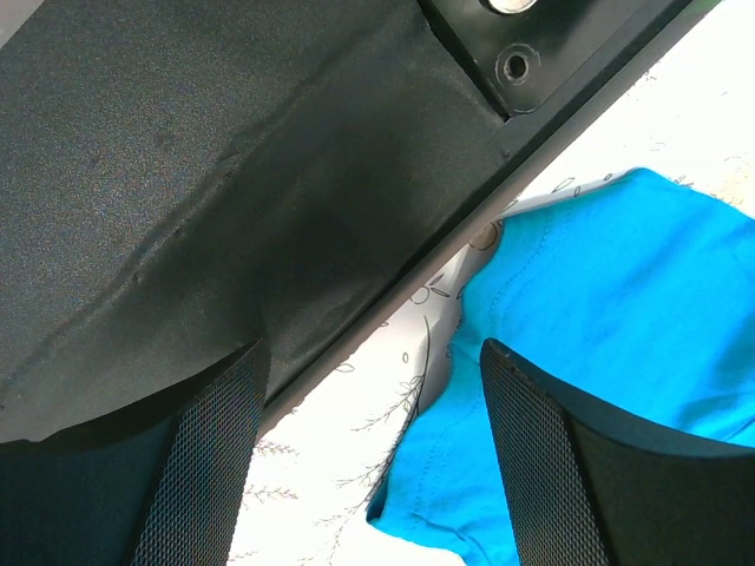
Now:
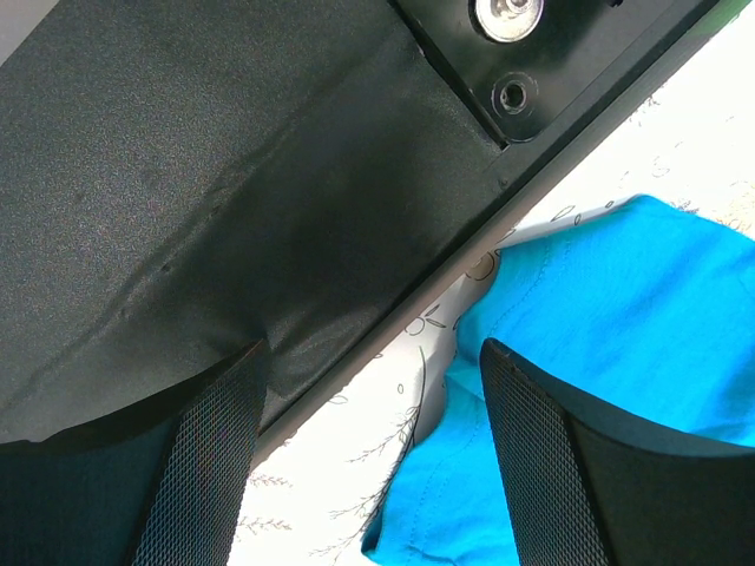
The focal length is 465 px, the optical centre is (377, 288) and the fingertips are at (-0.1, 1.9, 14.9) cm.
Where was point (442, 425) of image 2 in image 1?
[447, 393]
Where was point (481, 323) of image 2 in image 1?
[484, 293]
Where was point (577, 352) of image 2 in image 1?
[577, 323]
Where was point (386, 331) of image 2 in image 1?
[391, 302]
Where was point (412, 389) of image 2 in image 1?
[416, 358]
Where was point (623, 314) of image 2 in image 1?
[621, 285]
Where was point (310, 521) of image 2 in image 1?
[317, 490]
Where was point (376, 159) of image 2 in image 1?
[382, 130]
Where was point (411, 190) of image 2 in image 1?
[415, 161]
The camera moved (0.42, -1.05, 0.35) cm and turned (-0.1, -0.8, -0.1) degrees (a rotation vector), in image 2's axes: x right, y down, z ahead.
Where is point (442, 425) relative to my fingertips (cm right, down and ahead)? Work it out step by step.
In image 1: (447, 393)
Lens distortion: small
With the camera's turn undone = (447, 393) rotated by (0.1, 0.8, 0.1) degrees = (453, 393)
Parallax in y = 393 − 425 = -32 px
Pixels from centre = 393 − 288 = 105 px
Depth = (focal length × move down − pixels from centre × move ahead) / parallax = (465 × (-1.05) − 105 × 0.35) / (-32) = (-488.25 − 36.75) / (-32) = -525 / (-32) = 16.4 cm
Right of the camera = (x − centre x) × depth / focal length = (442 − 377) × 16.4 / 465 = 2.3 cm
Down from the camera = (y − centre y) × depth / focal length = (425 − 288) × 16.4 / 465 = 4.8 cm
Offset = (right, down, depth) − fingertips = (2.3, 4.8, 16.4) − (-0.1, 1.9, 14.9) = (2.4, 2.9, 1.5) cm
Between the fingers? no
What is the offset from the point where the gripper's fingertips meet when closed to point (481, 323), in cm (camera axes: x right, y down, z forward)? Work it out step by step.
In image 1: (484, 293)
Lens distortion: small
With the camera's turn undone = (484, 293) rotated by (0.1, 0.8, 0.1) degrees = (491, 292)
Parallax in y = 292 − 323 = -31 px
Pixels from centre = 292 − 288 = 4 px
Depth = (focal length × move down − pixels from centre × move ahead) / parallax = (465 × (-1.05) − 4 × 0.35) / (-31) = (-488.25 − 1.4) / (-31) = -489.65 / (-31) = 15.8 cm
Right of the camera = (x − centre x) × depth / focal length = (481 − 377) × 15.8 / 465 = 3.5 cm
Down from the camera = (y − centre y) × depth / focal length = (323 − 288) × 15.8 / 465 = 1.2 cm
Offset = (right, down, depth) − fingertips = (3.5, 1.2, 15.8) − (-0.1, 1.9, 14.9) = (3.6, -0.7, 0.9) cm
Between the fingers? maybe
